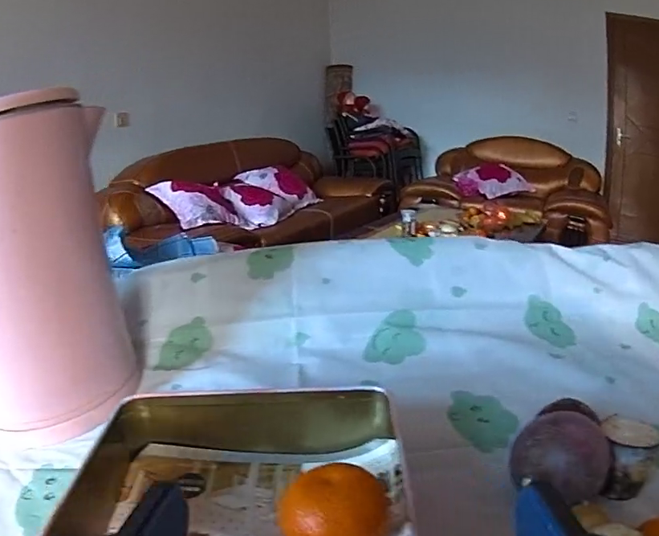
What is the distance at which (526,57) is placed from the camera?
3804mm

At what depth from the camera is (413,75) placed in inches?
169.27

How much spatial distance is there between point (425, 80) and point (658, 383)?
4.399 meters

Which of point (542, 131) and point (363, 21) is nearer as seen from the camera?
point (542, 131)

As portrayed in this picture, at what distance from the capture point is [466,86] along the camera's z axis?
13.496ft

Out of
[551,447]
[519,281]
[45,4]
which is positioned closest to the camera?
[551,447]

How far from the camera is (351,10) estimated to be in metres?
4.391

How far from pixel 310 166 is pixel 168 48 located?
1.456 m

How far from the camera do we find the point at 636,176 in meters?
3.631

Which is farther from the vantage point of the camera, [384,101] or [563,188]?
[384,101]

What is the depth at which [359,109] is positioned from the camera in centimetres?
429.3

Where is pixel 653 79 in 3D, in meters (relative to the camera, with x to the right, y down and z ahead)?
(2.719, -1.776, 3.352)

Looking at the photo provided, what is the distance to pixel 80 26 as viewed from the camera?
2.318 metres

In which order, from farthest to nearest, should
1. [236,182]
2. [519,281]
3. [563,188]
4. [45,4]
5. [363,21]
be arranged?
[363,21] → [563,188] → [236,182] → [45,4] → [519,281]

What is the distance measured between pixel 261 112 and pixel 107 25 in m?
1.545

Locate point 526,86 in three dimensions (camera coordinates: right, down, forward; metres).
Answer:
(1.677, -1.657, 3.877)

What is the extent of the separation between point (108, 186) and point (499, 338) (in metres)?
2.661

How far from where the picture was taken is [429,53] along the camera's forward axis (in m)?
4.176

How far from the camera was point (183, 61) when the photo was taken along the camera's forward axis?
3051mm

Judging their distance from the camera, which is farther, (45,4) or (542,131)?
(542,131)

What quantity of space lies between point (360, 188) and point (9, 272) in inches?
135.83

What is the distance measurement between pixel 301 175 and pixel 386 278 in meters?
3.306

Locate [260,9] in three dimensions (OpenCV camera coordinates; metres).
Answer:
(-0.575, -2.165, 3.647)
